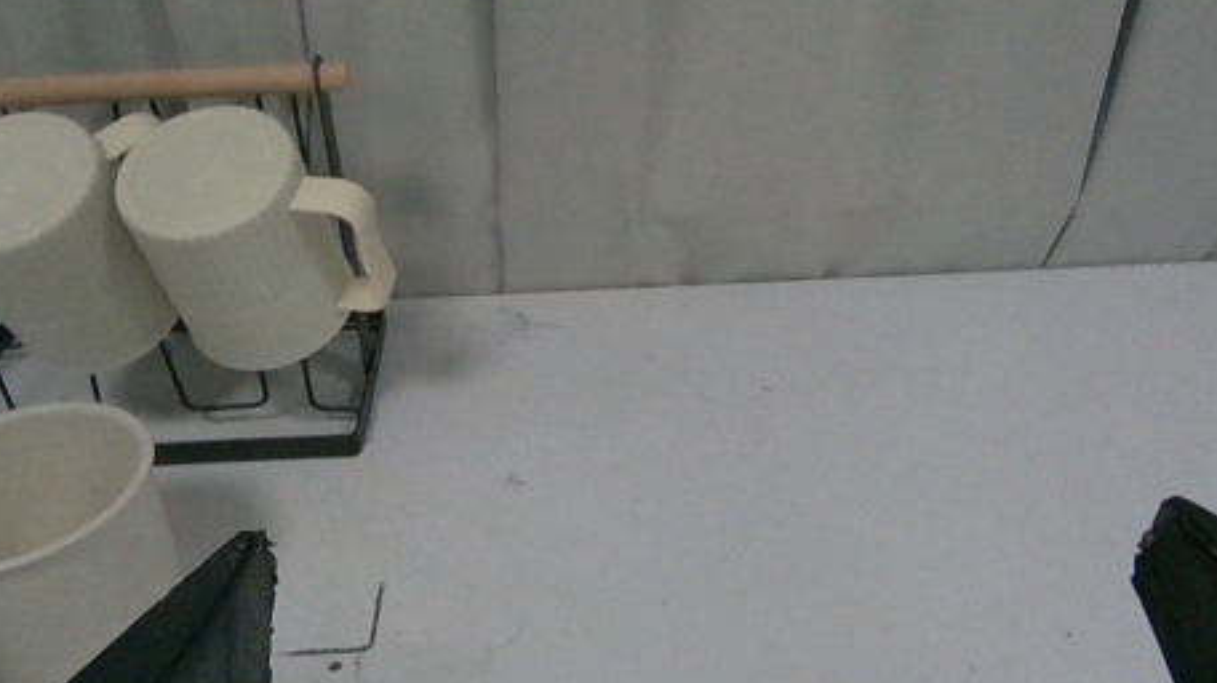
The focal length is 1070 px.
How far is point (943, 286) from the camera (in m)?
0.65
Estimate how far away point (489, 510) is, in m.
0.49
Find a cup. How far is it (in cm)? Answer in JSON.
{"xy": [236, 230], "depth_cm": 42.3}
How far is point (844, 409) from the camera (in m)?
0.55
